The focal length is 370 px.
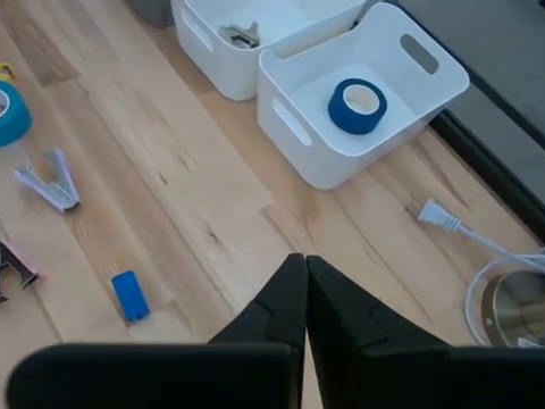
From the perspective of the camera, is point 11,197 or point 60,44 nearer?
point 11,197

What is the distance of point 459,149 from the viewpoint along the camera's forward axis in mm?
436

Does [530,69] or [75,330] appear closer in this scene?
[75,330]

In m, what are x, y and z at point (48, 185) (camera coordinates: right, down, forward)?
(-0.196, -0.016, 0.322)

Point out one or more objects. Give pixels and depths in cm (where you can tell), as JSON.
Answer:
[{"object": "greyish staple remover", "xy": [242, 38], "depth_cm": 42.9}, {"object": "white cord", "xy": [441, 216]}]

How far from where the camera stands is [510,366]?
3.5cm

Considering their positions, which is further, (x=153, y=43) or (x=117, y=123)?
(x=153, y=43)

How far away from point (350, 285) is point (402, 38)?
418mm

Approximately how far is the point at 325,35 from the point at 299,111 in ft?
0.444

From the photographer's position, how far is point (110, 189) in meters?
0.347

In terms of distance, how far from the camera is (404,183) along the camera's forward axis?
1.344 ft

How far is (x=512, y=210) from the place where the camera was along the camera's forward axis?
0.419 metres

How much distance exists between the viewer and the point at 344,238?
368 millimetres

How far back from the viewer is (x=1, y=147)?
1.130 feet

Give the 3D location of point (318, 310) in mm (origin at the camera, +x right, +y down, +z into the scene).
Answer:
(10, 23, 82)

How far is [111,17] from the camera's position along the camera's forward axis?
43.8 centimetres

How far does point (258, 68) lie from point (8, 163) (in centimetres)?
25.3

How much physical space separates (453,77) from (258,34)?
8.65 inches
